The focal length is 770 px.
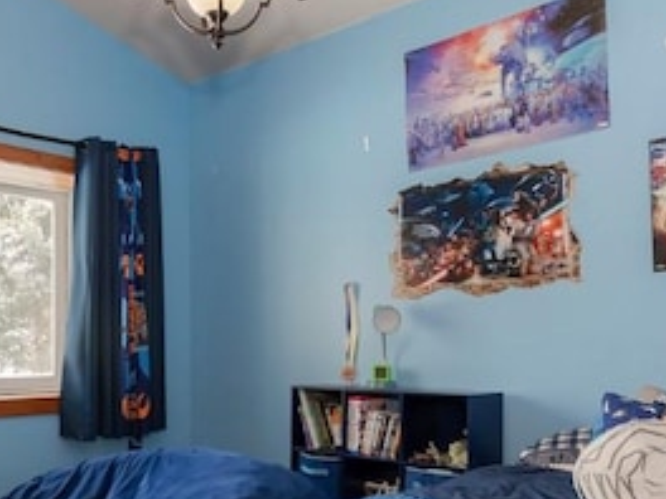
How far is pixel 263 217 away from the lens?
4.04 m

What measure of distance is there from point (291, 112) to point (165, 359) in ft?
4.70

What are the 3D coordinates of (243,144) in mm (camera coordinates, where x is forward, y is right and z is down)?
(4173, -498, -546)

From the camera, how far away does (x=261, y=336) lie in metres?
3.98

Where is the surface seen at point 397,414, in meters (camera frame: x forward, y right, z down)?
(3.22, 0.25, 0.69)

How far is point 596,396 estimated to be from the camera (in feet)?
10.0

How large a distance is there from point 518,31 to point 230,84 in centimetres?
155

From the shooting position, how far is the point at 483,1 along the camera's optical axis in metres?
3.48

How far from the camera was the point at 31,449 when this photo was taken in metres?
3.38

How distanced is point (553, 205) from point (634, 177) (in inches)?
11.0

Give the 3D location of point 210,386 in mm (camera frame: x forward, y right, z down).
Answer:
(4162, -681, 760)

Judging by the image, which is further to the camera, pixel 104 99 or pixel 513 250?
pixel 104 99

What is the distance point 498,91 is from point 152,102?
182 centimetres

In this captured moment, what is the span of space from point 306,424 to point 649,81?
1.84 metres

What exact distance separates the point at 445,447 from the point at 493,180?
3.60 feet

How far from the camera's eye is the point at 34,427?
3.41 metres

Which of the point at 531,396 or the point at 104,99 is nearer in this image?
the point at 531,396

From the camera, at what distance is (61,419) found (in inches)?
137

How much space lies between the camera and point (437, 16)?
359 centimetres

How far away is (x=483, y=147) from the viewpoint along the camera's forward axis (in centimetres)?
341

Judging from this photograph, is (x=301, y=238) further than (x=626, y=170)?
Yes
